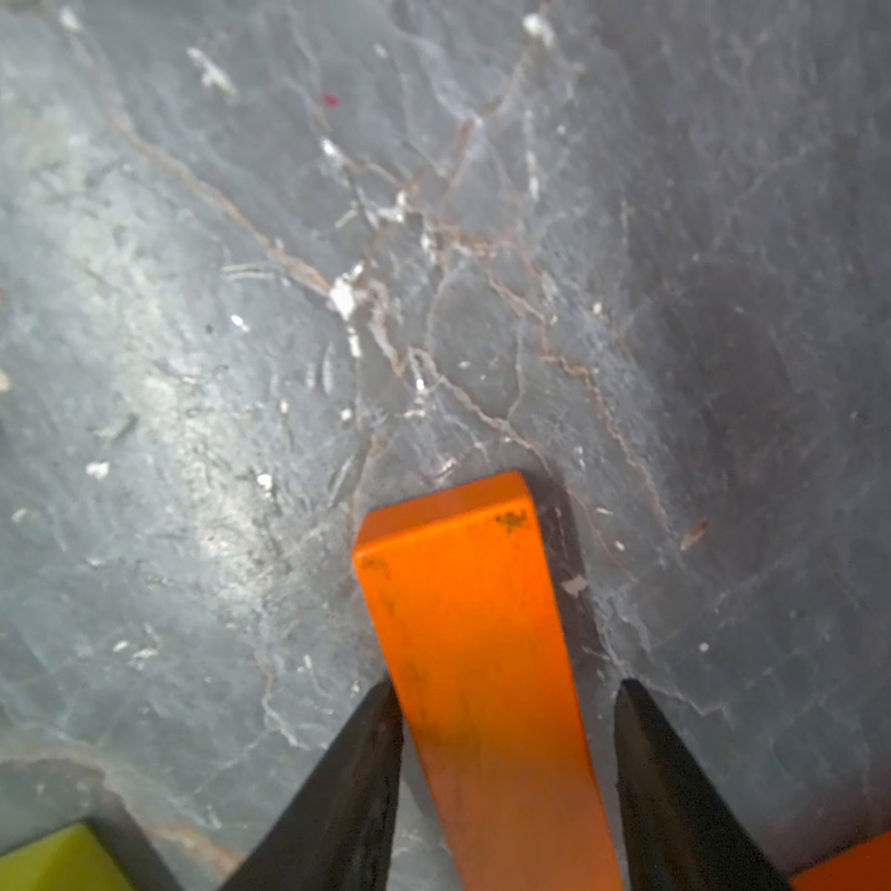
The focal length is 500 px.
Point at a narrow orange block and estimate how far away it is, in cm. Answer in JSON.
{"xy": [453, 570], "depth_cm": 7.8}
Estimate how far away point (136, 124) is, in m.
0.073
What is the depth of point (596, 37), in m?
0.079
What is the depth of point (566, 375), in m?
0.090
